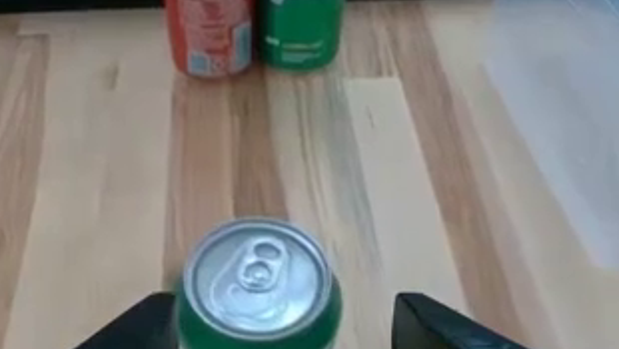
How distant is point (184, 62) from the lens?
0.49 metres

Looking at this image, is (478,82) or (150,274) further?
(478,82)

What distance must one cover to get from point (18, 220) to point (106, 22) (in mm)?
224

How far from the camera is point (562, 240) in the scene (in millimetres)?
420

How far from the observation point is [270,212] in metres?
0.42

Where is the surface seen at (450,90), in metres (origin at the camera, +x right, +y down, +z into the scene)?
(0.104, -0.063, 0.511)

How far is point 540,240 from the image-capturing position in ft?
1.37

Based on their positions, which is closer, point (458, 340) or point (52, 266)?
point (458, 340)

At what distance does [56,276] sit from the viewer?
368 mm

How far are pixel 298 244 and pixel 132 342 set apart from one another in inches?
6.83

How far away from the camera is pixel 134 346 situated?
0.08 m

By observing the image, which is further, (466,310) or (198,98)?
(198,98)

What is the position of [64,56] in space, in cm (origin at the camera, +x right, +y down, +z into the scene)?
(-20.1, -9.7, 51.3)

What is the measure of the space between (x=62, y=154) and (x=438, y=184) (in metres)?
0.26

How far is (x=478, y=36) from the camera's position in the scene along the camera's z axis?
56.4cm

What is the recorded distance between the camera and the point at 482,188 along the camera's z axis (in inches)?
17.47

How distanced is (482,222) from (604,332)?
0.304ft

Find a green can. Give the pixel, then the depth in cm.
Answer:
(258, 344), 22.2 cm
